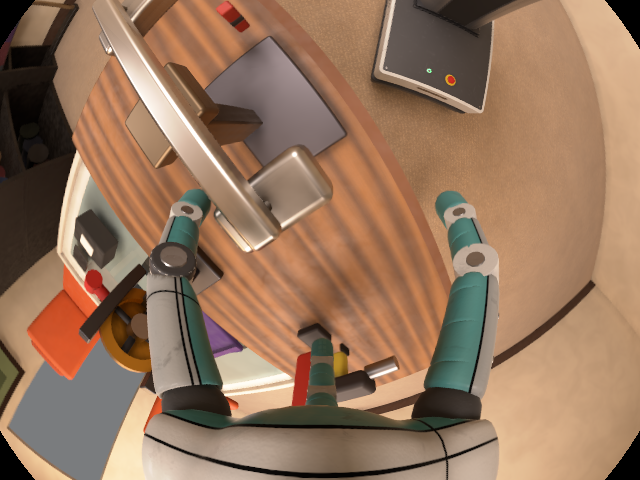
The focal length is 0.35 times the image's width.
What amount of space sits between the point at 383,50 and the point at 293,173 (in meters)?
0.875

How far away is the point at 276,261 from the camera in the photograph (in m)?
0.376

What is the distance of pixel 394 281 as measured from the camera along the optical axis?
38.9cm

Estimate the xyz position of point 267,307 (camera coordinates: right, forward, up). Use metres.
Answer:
(-0.106, 0.431, -0.136)

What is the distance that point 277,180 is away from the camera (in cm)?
9.1

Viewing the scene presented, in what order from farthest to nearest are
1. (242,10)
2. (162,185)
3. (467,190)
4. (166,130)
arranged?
1. (467,190)
2. (162,185)
3. (242,10)
4. (166,130)

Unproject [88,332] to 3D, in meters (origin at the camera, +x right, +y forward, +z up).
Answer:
(-0.278, 0.148, -0.111)

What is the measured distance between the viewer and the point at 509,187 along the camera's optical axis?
1.040 metres

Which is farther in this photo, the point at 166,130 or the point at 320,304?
the point at 320,304

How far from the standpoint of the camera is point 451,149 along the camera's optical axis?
980mm

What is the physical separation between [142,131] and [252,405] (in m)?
3.720

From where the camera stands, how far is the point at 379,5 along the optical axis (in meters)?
0.636

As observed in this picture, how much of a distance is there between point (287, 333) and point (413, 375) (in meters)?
2.315

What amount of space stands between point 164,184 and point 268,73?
0.248m

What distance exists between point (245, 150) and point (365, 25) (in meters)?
1.038

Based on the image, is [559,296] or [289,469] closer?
[289,469]

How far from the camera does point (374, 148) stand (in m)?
0.284

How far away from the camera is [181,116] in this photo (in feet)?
0.194

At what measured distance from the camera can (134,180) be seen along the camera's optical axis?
307mm

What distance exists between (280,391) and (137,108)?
292.2 cm

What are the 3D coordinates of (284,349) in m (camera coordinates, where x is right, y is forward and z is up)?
(-0.087, 0.501, -0.268)

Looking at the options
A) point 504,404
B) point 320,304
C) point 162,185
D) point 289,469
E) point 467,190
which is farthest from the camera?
point 504,404

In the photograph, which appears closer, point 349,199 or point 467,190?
point 349,199
